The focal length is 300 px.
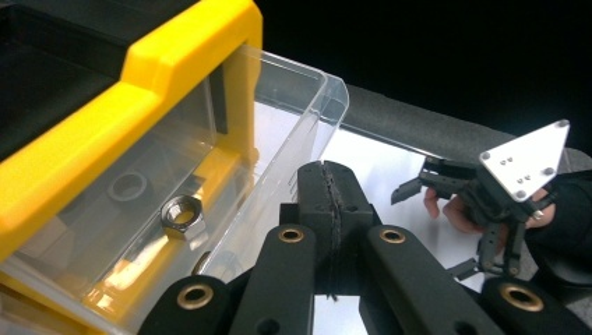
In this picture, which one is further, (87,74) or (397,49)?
(397,49)

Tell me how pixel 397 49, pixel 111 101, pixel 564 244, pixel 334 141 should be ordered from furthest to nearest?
1. pixel 397 49
2. pixel 334 141
3. pixel 564 244
4. pixel 111 101

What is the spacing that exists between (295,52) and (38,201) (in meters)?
1.535

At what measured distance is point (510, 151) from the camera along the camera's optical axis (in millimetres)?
282

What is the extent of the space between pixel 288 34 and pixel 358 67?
1.190 feet

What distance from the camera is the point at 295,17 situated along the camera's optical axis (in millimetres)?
1326

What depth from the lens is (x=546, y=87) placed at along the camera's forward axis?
1.168 m

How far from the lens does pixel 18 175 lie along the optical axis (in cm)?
7.2

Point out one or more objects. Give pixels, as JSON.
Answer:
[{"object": "clear drawer", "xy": [307, 133]}]

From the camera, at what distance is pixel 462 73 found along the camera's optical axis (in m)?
1.248

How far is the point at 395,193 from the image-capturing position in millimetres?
349

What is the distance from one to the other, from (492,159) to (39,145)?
1.066 ft

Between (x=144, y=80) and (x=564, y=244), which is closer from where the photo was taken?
(x=144, y=80)

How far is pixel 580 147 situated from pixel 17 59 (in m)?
1.801

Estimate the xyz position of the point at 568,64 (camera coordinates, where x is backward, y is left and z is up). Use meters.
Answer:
(-1.085, -0.984, 0.371)

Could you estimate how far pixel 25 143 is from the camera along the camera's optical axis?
7.9 centimetres

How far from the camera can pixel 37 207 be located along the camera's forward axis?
0.233 ft

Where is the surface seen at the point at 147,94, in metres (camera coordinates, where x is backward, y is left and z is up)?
(-0.097, 0.048, 0.024)
